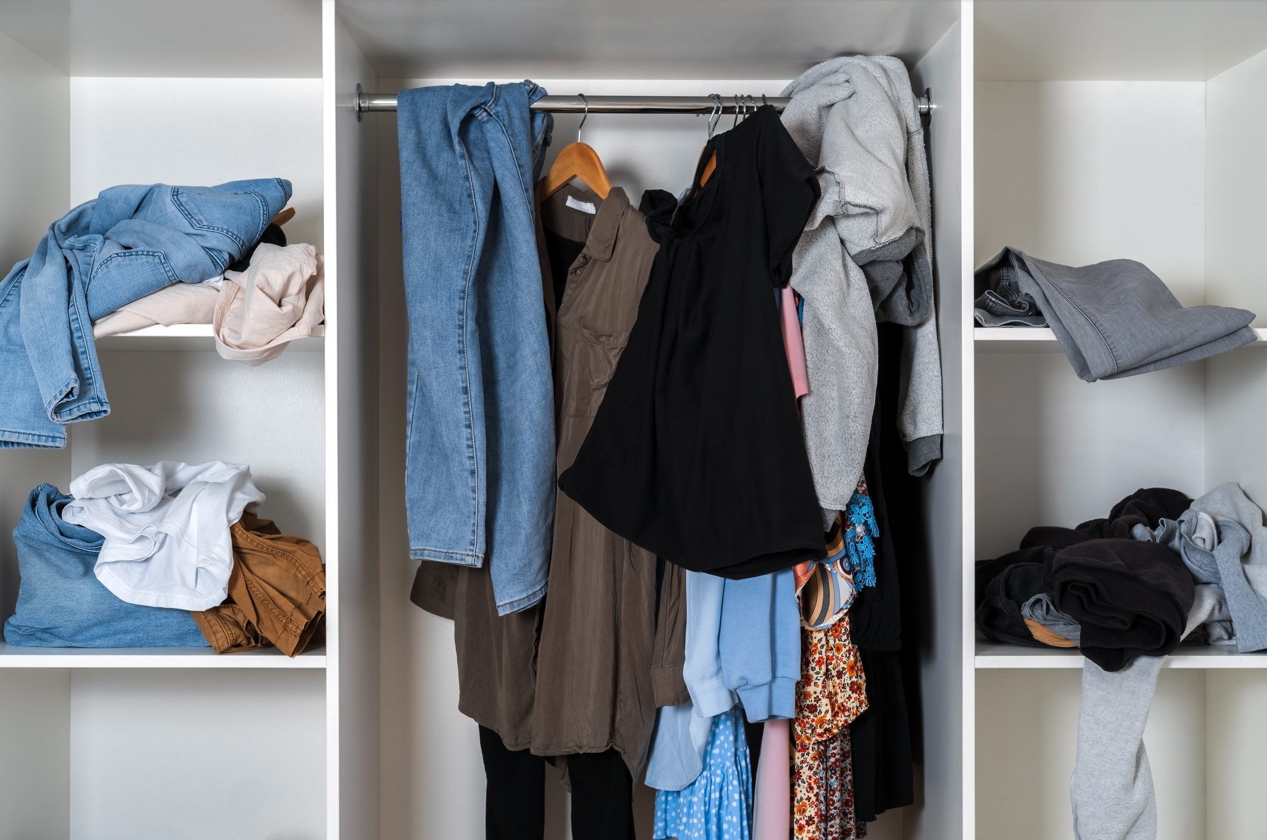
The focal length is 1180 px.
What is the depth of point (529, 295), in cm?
159.3
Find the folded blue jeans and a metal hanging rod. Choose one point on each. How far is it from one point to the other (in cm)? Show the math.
Folded blue jeans: at (476, 336), depth ≈ 156.7 cm
Metal hanging rod: at (620, 105), depth ≈ 167.3 cm
Gap across the image ≈ 38.4 cm
Depth gap = 167.3 − 156.7 = 10.6 cm
Distance = √(gap across the image² + depth gap²) = √(38.4² + 10.6²) = 39.8 cm
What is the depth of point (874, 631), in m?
1.599
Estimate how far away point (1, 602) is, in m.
1.662
